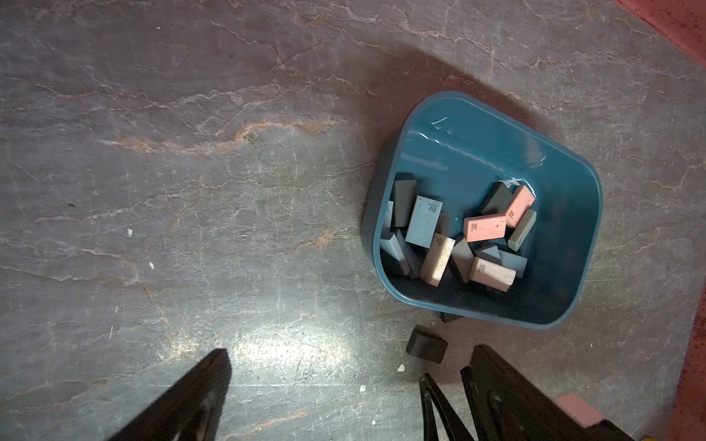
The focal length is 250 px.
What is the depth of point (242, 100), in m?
0.211
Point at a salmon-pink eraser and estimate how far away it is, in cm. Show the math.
Pixel: (484, 227)
Edges: (463, 230), (505, 225)
Size in the image = √((505 − 463)² + (230 − 225)²) = 42 px
True size ≈ 4.9 cm
Distance from the camera = focal length × true size ÷ size in the image = 250 × 4.9 ÷ 42 = 29.2 cm
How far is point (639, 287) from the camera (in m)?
0.401
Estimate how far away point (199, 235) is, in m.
0.211
